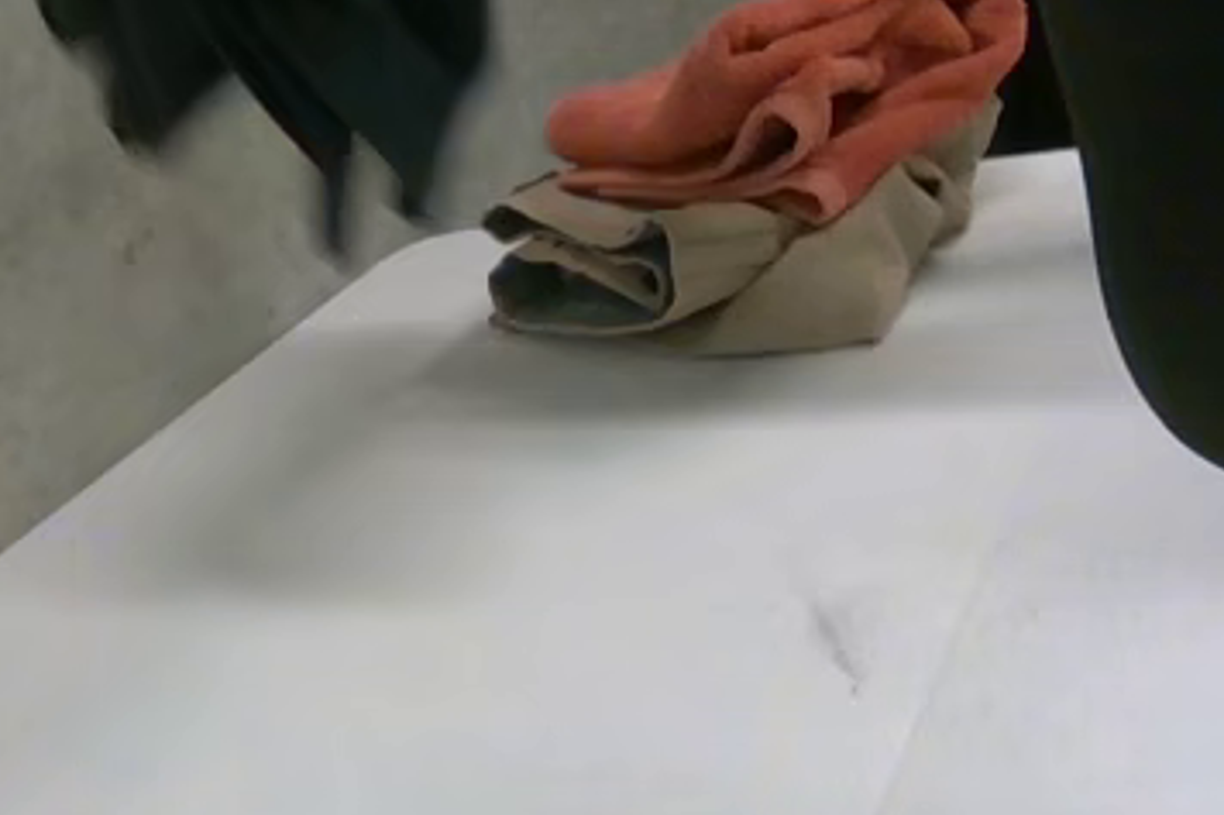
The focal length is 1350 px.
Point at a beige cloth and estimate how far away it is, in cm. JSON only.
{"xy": [713, 280], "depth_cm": 62.2}
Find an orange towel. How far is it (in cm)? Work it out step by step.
Position in the image: (820, 84)
Edges: (751, 5), (853, 200)
Apparent size = sqrt((853 - 751)^2 + (200 - 5)^2) = 220 px
True size ≈ 10.5 cm
Depth = focal length * true size / apparent size = 1350 * 10.5 / 220 = 64.4 cm
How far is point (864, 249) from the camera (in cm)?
61.3
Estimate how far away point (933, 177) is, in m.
0.652
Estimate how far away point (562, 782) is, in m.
0.422
